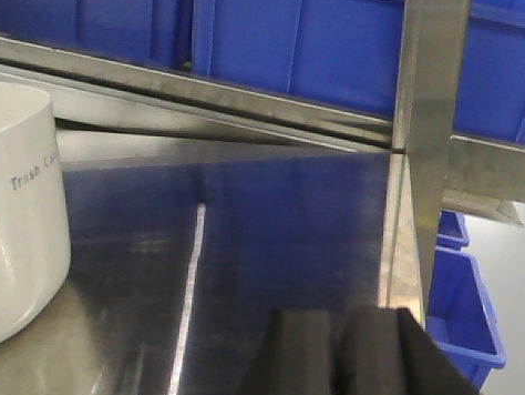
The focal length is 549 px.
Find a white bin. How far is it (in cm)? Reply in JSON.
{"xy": [18, 228], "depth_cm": 29.0}
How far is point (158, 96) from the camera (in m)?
0.644
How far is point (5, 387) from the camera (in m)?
0.276
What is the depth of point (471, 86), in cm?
62.9
